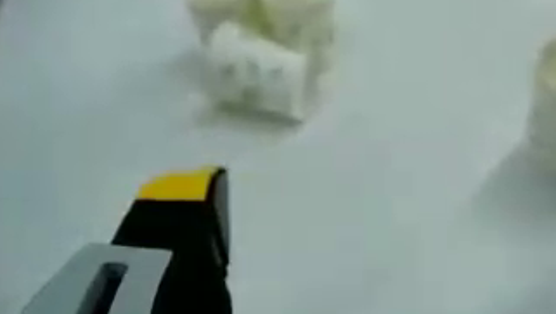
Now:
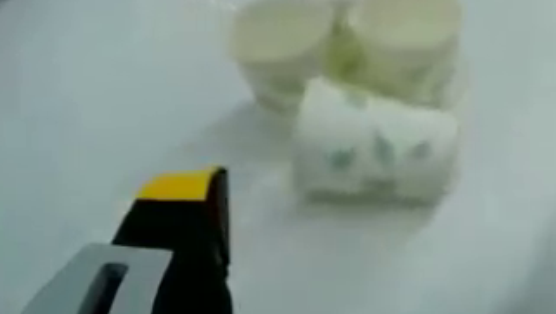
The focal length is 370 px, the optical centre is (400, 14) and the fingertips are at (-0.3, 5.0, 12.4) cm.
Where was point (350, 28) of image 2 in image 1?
out of view
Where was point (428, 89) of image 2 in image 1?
[306, 44]
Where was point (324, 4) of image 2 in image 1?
out of view
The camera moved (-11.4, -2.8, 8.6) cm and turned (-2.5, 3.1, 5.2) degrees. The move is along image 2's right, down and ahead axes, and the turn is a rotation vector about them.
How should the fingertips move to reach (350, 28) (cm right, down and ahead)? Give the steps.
Match in image 1: out of view, so can't triangulate
Depth ≈ 22.4 cm
Right of the camera = (x - centre x) * depth / focal length = (350 - 400) * 22.4 / 370 = -3.0 cm
Down from the camera = (y - centre y) * depth / focal length = (28 - 14) * 22.4 / 370 = 0.8 cm
From the fingertips = (right, down, depth) - fingertips = (-3.0, 0.8, 22.4) - (-0.3, 5.0, 12.4) = (-2.7, -4.2, 10.0) cm
Between the fingers? no
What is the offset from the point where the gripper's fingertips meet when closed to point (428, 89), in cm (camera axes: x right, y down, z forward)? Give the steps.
Match in image 1: (306, 44)
Lens distortion: small
Corrected for the turn = (306, 44) rotated by (2.5, -3.1, -5.2) degrees = (287, 38)
Disparity in x = 287 - 428 = -141 px
Pixels from centre = 287 - 400 = -113 px
Depth = (focal length * move right - pixels from centre * move ahead) / disparity = (370 * (-11.4) - (-113) * 8.6) / (-141) = (-4218 - (-971.8)) / (-141) = -3246.2 / (-141) = 23.0 cm
Right of the camera = (x - centre x) * depth / focal length = (428 - 400) * 23.0 / 370 = 1.7 cm
Down from the camera = (y - centre y) * depth / focal length = (89 - 14) * 23.0 / 370 = 4.7 cm
From the fingertips = (right, down, depth) - fingertips = (1.7, 4.7, 23.0) - (-0.3, 5.0, 12.4) = (2.0, -0.3, 10.6) cm
Between the fingers? no
